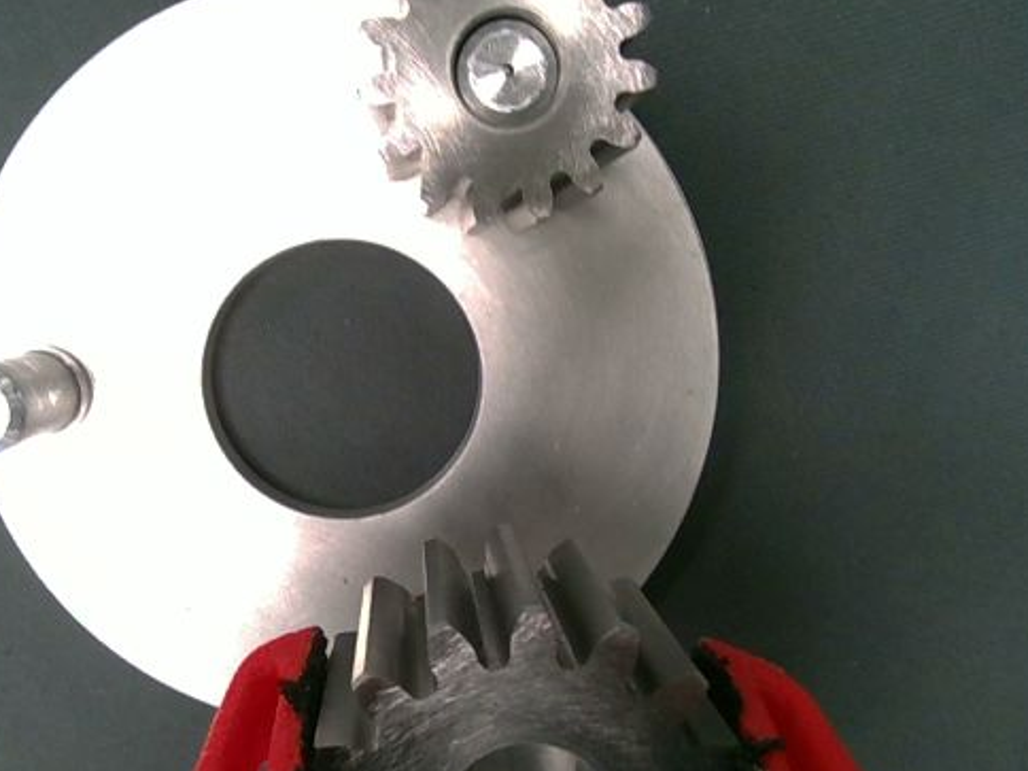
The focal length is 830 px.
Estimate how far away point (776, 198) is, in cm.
14.9
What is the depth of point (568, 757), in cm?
8.4
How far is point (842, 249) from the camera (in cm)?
15.2
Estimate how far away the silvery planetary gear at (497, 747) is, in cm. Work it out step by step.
Physical size ≈ 3.9 cm
Edges: (317, 747), (731, 747)
Apparent size = 731 - 317 = 414 px
Depth = focal length × physical size / apparent size = 830 × 3.9 / 414 = 7.8 cm
